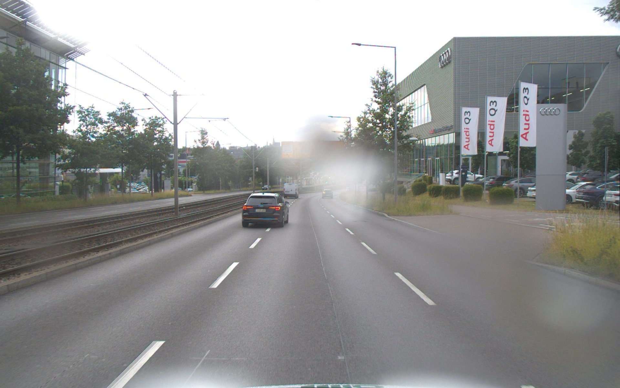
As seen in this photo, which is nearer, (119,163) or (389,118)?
(389,118)

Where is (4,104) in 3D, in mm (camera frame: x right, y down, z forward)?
(-23169, -6128, 38827)

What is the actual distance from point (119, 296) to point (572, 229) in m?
11.2

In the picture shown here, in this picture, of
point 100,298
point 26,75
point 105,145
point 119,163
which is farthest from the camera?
point 119,163

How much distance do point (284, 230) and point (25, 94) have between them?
29.2 m

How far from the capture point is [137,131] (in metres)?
73.8

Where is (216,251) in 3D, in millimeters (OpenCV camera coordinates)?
(-2533, 1466, 13361)

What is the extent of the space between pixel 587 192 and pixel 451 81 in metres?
45.2

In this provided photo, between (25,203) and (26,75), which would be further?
(25,203)

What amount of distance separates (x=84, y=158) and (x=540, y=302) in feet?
168

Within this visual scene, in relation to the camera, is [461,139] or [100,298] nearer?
[100,298]

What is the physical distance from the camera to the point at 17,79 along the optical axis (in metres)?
38.8

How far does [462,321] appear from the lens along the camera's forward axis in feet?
20.7

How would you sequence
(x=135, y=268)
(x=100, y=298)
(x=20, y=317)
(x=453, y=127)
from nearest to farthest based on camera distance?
(x=20, y=317), (x=100, y=298), (x=135, y=268), (x=453, y=127)

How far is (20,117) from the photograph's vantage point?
38214mm

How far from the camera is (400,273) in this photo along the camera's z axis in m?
9.92

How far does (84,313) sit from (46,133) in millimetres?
37095

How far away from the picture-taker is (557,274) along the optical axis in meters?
9.86

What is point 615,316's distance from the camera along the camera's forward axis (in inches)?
261

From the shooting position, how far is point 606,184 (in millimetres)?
28786

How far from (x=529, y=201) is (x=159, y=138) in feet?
188

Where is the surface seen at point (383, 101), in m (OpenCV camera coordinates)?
(5.64, -7.01, 43.10)

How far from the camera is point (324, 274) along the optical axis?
32.1 ft
